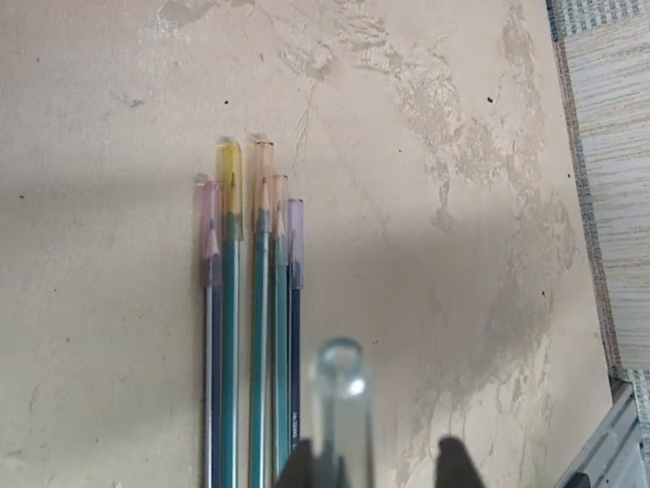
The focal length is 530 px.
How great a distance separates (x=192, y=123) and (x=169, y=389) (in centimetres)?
11.3

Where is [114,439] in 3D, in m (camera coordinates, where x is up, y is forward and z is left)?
(-0.069, 0.234, 0.081)

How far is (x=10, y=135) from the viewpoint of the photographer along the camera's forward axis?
0.694ft

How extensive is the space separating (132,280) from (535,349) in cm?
38.7

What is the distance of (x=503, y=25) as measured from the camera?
523 mm

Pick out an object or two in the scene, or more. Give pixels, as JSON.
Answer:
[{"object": "clear protective cover", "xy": [342, 403]}]

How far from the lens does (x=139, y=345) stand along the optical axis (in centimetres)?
24.2

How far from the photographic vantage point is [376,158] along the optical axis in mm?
361

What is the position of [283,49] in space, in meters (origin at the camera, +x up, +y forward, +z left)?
(0.108, 0.308, 0.024)

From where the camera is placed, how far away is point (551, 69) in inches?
23.66

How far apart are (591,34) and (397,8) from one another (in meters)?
0.39

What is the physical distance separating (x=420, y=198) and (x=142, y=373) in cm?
22.3

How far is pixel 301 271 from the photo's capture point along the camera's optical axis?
301mm

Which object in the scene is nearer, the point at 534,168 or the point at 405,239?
the point at 405,239

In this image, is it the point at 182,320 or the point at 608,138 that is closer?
the point at 182,320

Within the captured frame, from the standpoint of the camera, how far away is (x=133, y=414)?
0.24 meters

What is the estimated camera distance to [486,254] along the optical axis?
45.1cm

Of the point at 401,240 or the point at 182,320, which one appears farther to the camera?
the point at 401,240
